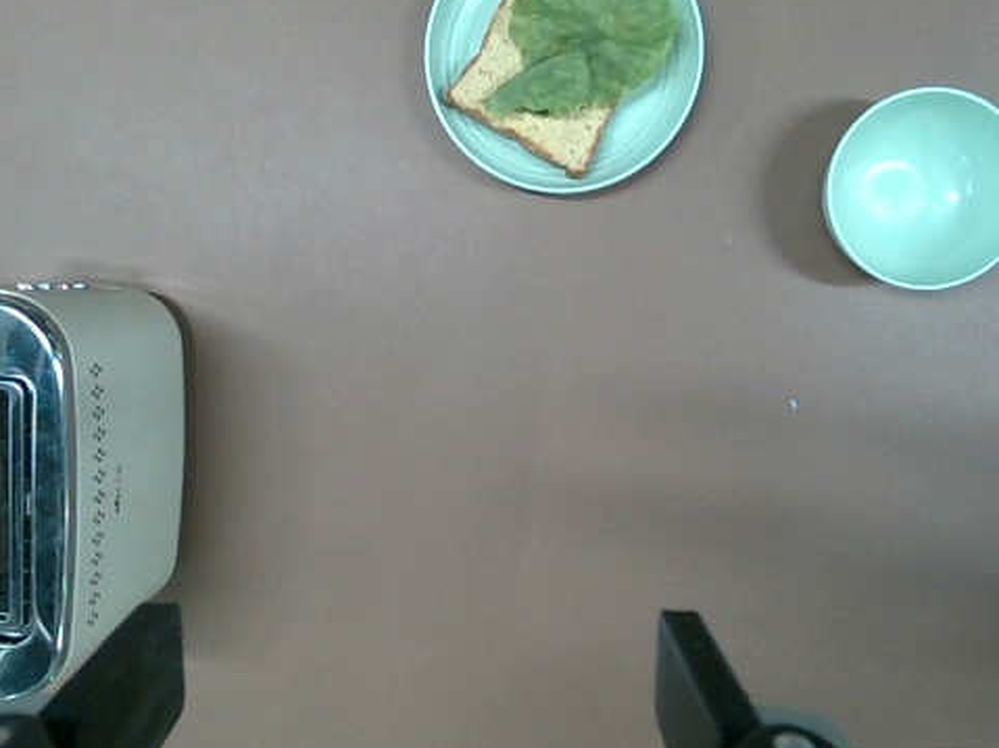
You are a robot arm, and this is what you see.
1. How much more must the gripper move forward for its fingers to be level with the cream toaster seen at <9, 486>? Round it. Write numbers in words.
thirty-two centimetres
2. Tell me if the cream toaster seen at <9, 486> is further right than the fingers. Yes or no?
no
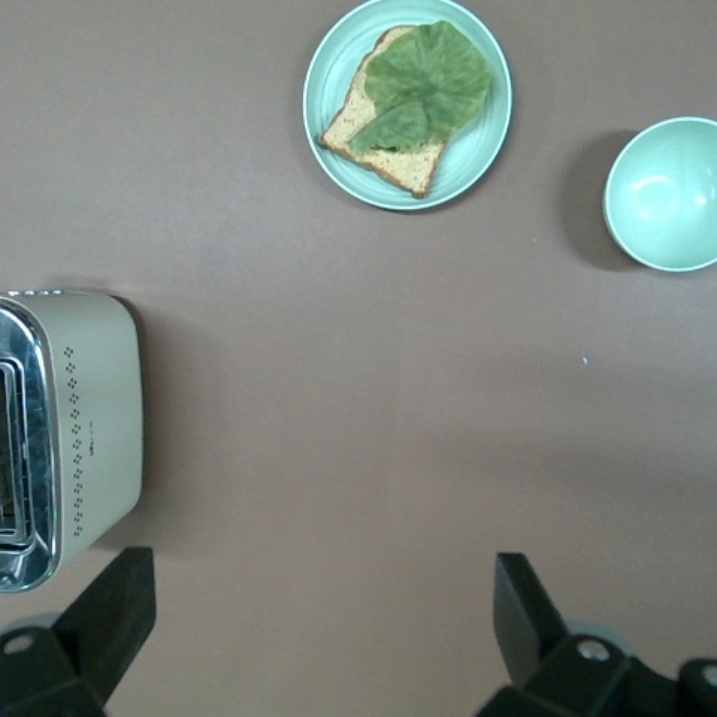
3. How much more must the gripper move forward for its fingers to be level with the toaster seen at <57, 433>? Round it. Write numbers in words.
thirty-one centimetres
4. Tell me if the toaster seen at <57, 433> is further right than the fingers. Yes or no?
no
